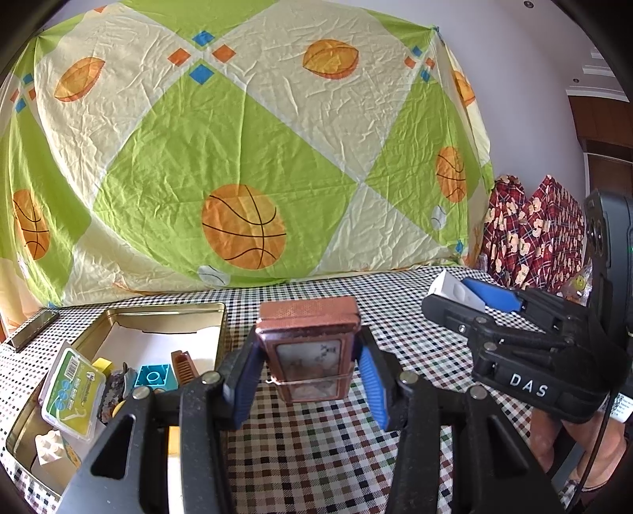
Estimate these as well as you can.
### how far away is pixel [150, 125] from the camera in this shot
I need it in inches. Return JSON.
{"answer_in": 11.9}

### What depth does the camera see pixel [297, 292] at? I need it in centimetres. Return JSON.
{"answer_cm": 46.4}

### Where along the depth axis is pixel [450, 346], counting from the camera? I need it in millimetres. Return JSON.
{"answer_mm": 279}

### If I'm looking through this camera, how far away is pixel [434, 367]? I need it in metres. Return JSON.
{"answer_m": 0.242}

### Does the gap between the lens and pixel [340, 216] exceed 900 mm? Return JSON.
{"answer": false}

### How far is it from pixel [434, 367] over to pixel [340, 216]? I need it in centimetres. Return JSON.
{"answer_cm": 33.6}

